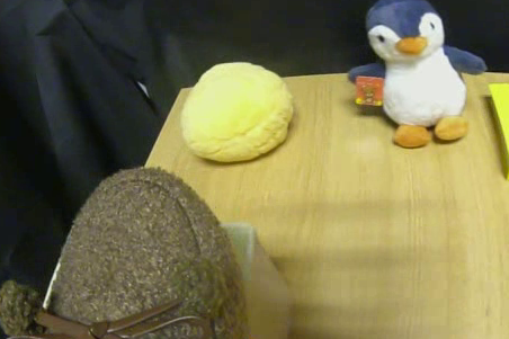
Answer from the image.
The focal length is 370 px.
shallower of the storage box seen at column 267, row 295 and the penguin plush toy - the storage box
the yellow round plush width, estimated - 15.0 cm
